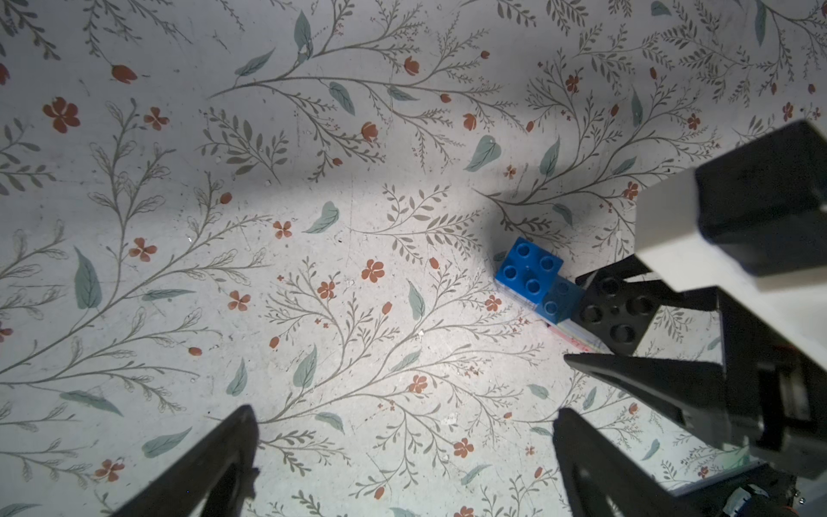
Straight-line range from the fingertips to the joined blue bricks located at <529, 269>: 12 cm.
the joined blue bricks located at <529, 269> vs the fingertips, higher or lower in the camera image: Higher.
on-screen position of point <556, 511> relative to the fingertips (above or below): Below.
